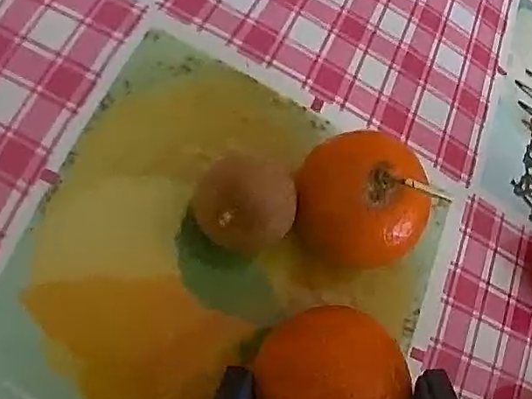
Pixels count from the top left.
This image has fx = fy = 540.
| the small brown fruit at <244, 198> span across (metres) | 0.026 |
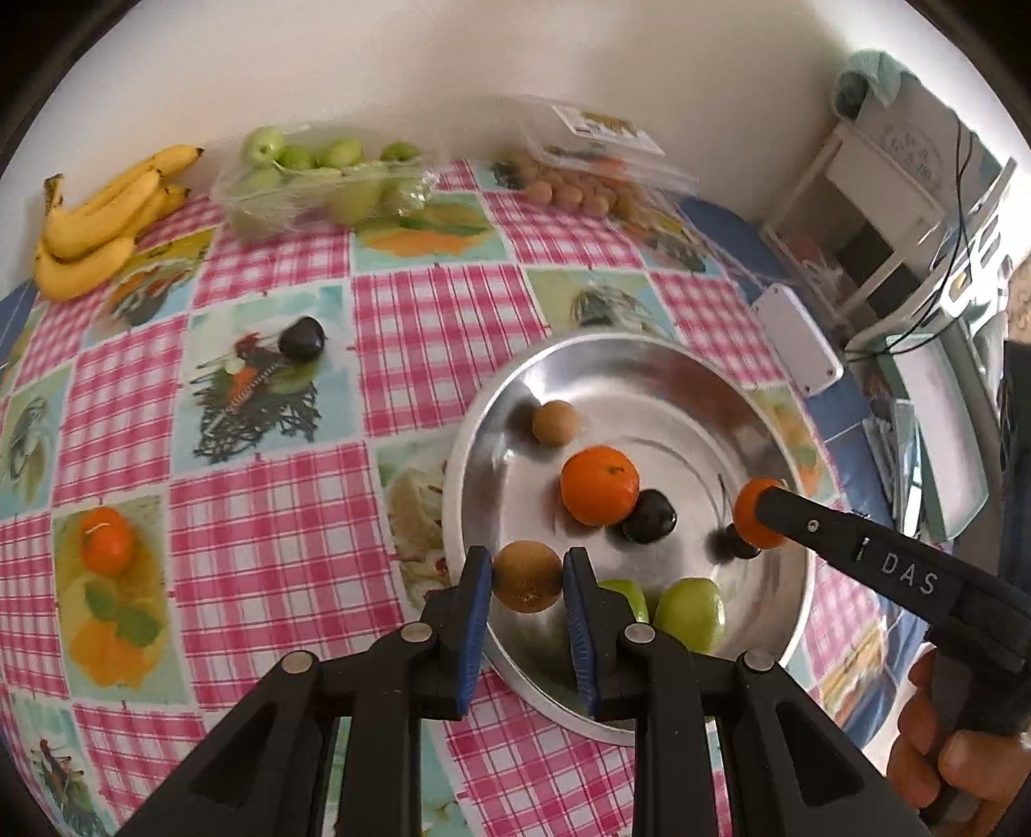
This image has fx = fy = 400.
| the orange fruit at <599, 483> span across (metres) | 0.039 |
